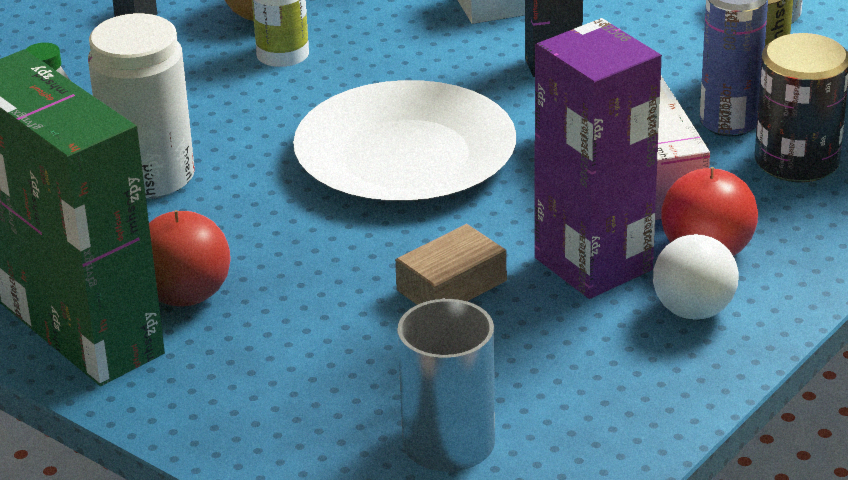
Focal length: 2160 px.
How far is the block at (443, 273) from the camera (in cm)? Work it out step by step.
Actual size ≈ 8.7 cm
Edges: (403, 294), (499, 246)
Size in pixels = √((499 − 403)² + (294 − 246)²) = 107 px
Depth = focal length × actual size ÷ size in pixels = 2160 × 8.7 ÷ 107 = 175.6 cm
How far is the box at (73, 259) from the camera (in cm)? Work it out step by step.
Actual size ≈ 23.9 cm
Edges: (50, 67), (88, 376)
Size in pixels = √((88 − 50)² + (376 − 67)²) = 311 px
Depth = focal length × actual size ÷ size in pixels = 2160 × 23.9 ÷ 311 = 166.0 cm
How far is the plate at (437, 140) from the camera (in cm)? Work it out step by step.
Actual size ≈ 19.5 cm
Edges: (294, 140), (515, 140)
Size in pixels = 515 − 294 = 221 px
Depth = focal length × actual size ÷ size in pixels = 2160 × 19.5 ÷ 221 = 190.6 cm
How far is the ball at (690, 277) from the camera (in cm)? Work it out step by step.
Actual size ≈ 6.5 cm
Edges: (653, 277), (737, 277)
Size in pixels = 737 − 653 = 84 px
Depth = focal length × actual size ÷ size in pixels = 2160 × 6.5 ÷ 84 = 167.1 cm
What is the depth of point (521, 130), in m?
1.942
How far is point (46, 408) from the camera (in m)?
1.639
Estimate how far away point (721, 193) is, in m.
1.728
